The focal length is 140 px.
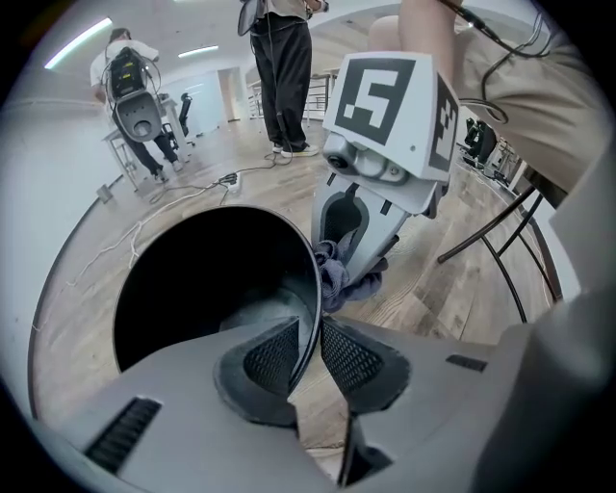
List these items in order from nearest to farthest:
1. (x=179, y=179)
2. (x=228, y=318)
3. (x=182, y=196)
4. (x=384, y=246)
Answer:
(x=384, y=246) → (x=228, y=318) → (x=182, y=196) → (x=179, y=179)

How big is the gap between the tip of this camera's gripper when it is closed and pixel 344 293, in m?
0.050

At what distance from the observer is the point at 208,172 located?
0.930 m

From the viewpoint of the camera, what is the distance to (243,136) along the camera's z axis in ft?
5.885

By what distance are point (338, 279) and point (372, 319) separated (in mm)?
254

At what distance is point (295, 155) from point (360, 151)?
3.670 feet

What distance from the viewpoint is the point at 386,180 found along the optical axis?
0.090m

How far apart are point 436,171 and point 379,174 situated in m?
0.038

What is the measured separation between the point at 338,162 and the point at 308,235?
0.385m

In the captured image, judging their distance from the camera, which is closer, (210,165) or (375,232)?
(375,232)

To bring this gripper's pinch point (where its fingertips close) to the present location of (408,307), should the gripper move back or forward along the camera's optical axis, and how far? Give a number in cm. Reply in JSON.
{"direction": "forward", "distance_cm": 20.5}

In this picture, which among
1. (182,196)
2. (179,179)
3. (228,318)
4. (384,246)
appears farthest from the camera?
(179,179)

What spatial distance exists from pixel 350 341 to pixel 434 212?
125 mm

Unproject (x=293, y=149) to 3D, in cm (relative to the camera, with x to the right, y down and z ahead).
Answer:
(-12.7, -77.5, 104.1)

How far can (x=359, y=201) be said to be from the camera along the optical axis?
12.2cm

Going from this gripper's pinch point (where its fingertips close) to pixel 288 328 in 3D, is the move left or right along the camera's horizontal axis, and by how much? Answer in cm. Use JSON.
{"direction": "left", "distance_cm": 2.2}

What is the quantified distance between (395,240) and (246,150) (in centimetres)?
159.0

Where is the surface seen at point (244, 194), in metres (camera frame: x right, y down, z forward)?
(-0.318, -0.254, 0.668)

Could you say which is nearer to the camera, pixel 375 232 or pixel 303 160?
pixel 375 232

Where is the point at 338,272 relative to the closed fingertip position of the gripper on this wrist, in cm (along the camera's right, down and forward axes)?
(2.0, -2.8, 2.4)

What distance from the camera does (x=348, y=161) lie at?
0.101 metres

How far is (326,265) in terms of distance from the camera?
5.41 inches

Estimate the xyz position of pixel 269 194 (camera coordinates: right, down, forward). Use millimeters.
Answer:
(-189, -242, 656)

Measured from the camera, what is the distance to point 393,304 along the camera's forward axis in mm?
323

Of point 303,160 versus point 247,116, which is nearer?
point 303,160

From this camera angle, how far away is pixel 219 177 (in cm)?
83.9

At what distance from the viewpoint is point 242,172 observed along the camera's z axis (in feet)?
2.798
